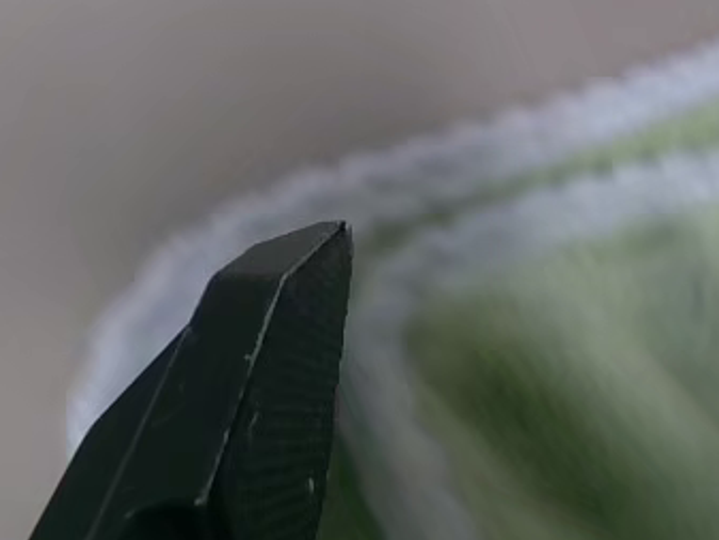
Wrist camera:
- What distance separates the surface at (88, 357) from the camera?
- 11.0 cm
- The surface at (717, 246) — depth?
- 12.6 cm
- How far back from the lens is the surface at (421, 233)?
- 12.1 cm
